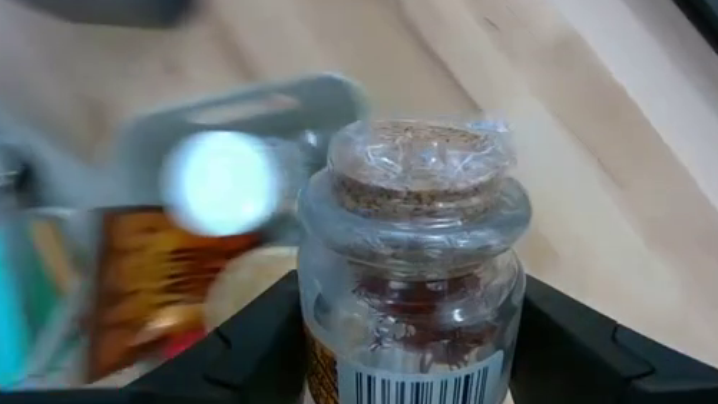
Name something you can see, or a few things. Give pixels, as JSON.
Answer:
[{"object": "small glass jar", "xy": [410, 290]}]

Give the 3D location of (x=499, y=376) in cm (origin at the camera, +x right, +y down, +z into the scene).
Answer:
(2.4, 3.0, 8.0)

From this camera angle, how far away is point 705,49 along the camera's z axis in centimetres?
26.7

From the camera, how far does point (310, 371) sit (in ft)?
0.274

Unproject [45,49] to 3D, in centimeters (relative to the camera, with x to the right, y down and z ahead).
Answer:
(-22.9, -11.1, 34.3)

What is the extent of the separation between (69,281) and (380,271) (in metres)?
0.321

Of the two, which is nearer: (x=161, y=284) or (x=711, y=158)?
(x=161, y=284)

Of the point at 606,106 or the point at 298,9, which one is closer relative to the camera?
the point at 606,106

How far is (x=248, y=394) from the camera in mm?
61

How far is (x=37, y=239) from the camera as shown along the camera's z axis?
0.322 meters

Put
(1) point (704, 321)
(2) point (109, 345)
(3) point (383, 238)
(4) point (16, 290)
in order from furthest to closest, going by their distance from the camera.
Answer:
(4) point (16, 290) > (1) point (704, 321) > (2) point (109, 345) > (3) point (383, 238)

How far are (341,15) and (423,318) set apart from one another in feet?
0.897

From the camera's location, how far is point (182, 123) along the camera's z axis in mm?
254

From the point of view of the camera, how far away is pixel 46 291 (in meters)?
0.305

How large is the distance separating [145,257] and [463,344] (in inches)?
7.17

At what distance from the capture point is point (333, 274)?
75mm

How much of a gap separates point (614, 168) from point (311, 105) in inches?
7.06

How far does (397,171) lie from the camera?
0.073 metres
